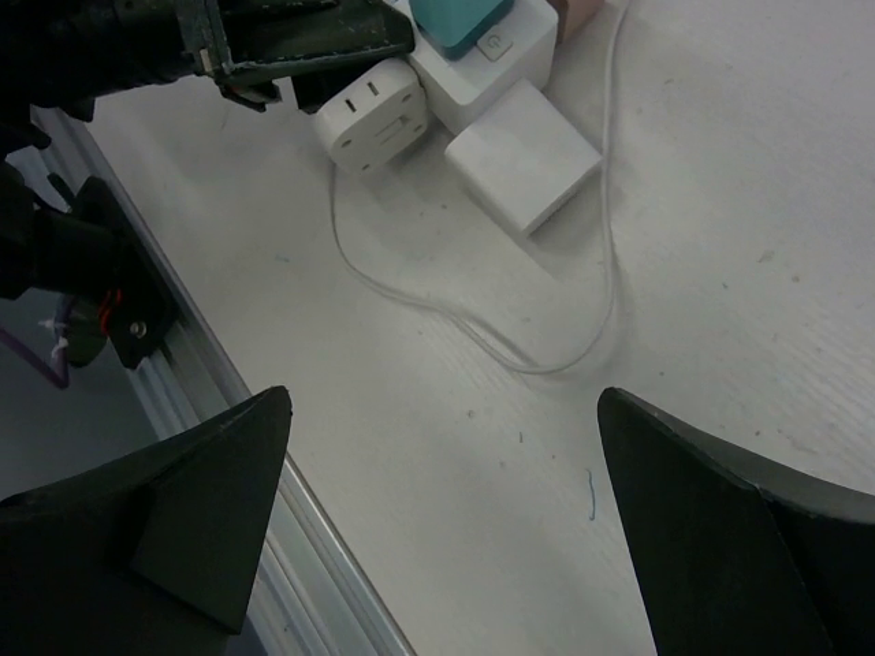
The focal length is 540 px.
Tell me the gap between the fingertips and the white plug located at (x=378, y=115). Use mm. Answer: 158mm
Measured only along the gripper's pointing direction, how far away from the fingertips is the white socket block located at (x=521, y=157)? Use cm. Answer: 13.5cm
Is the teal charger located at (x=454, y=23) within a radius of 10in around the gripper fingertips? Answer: Yep
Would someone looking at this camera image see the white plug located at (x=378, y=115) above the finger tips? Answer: Yep
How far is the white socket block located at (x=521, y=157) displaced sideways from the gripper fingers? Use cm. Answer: Right 3.4cm
